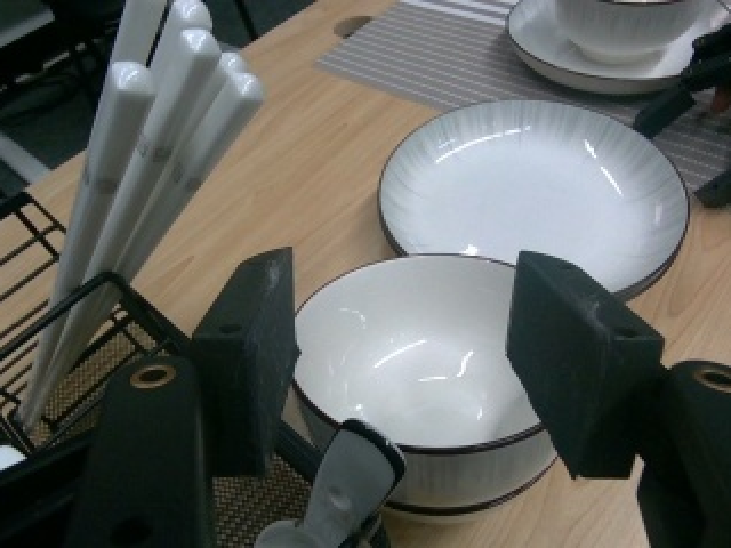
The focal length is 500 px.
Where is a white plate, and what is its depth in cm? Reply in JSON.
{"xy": [535, 181], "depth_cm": 34.2}
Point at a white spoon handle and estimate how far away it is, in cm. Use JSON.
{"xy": [350, 480], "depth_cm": 11.0}
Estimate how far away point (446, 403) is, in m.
0.234
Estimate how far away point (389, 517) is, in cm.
23.6
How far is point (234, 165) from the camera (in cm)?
41.6
